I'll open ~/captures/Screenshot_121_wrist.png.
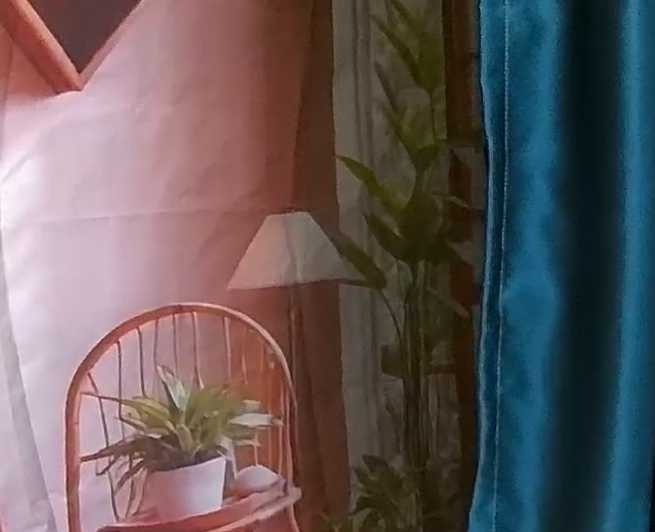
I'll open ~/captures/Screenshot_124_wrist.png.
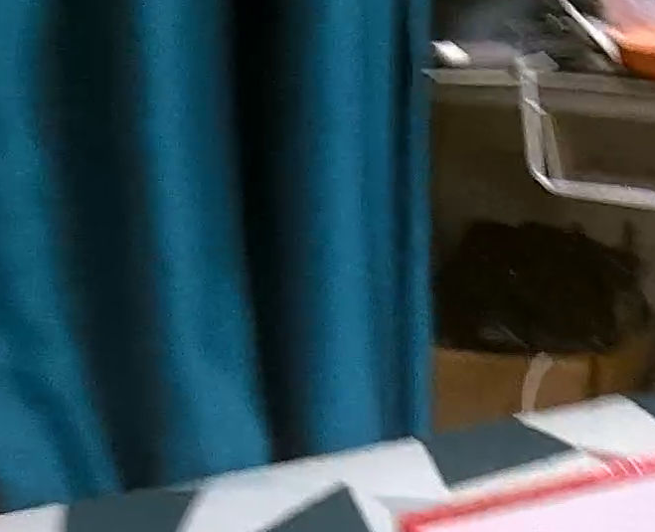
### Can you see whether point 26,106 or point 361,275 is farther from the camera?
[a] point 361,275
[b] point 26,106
a

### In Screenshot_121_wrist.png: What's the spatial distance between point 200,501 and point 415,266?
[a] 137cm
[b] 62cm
b

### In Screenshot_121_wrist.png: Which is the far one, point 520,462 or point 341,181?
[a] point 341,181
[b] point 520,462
a

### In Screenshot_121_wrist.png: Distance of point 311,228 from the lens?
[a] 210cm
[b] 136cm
b

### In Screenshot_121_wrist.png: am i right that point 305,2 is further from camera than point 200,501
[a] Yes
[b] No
a

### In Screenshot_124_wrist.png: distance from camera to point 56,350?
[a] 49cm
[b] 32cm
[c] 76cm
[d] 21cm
a

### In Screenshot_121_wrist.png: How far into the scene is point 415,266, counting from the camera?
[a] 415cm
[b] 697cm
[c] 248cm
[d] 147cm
d

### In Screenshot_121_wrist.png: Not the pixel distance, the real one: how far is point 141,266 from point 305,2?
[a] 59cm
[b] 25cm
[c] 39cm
a

